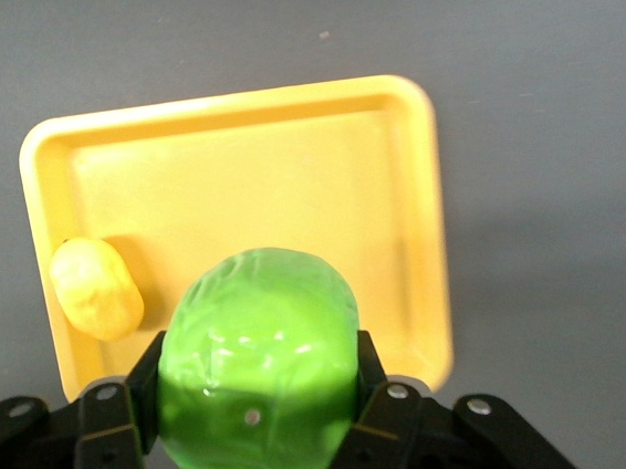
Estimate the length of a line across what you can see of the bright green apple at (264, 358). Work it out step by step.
Actual size ≈ 5.8 cm
Opposite edges: (159, 358), (356, 358)
Size in the image = 356 − 159 = 197 px
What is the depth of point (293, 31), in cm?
34.9
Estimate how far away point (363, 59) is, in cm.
34.9
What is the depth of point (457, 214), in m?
0.361
